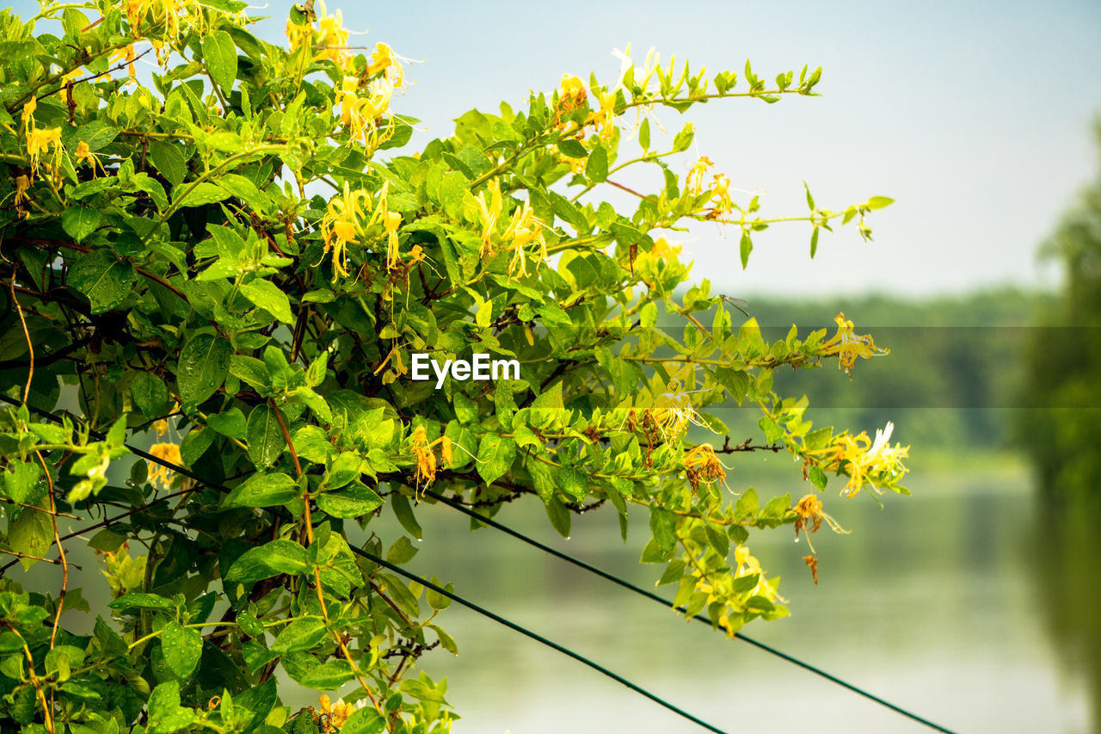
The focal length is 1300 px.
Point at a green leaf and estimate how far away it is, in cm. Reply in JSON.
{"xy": [268, 562], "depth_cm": 79.4}
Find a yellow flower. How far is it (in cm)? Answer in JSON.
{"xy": [344, 225], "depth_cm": 82.0}
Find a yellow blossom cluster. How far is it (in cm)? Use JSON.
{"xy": [512, 231], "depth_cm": 87.4}
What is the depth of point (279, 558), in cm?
80.2
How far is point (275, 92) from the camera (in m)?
1.000
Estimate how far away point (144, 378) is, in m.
0.929
